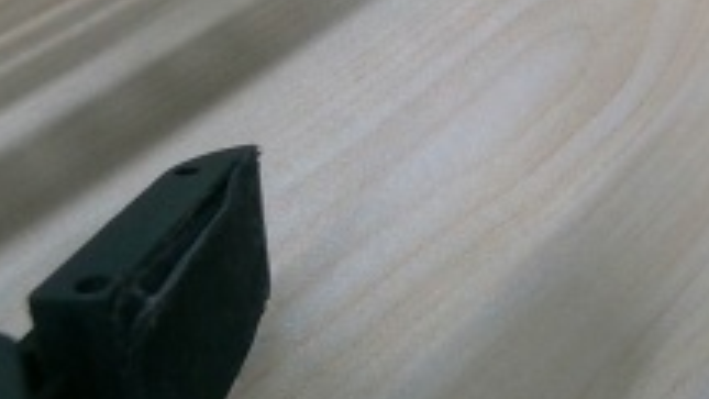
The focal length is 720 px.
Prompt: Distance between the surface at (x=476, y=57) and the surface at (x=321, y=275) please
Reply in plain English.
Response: They're about 5.2 centimetres apart.

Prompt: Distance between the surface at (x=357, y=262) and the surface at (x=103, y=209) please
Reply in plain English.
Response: They're about 4.1 centimetres apart.

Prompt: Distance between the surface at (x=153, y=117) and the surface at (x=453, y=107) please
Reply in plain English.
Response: They're about 5.2 centimetres apart.

